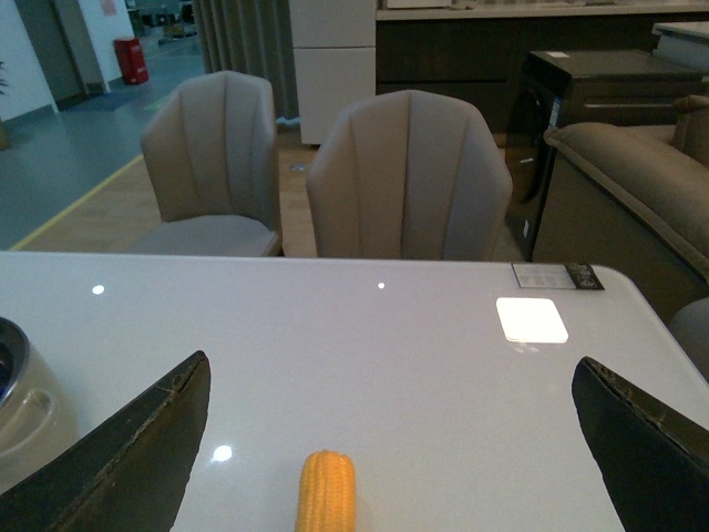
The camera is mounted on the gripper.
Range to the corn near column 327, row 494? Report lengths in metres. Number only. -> 0.352
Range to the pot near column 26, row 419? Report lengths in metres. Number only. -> 0.375
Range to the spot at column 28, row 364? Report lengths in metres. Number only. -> 0.399
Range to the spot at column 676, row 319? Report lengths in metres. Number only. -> 0.679
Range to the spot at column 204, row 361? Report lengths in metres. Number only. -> 0.096
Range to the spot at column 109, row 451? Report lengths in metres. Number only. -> 0.068
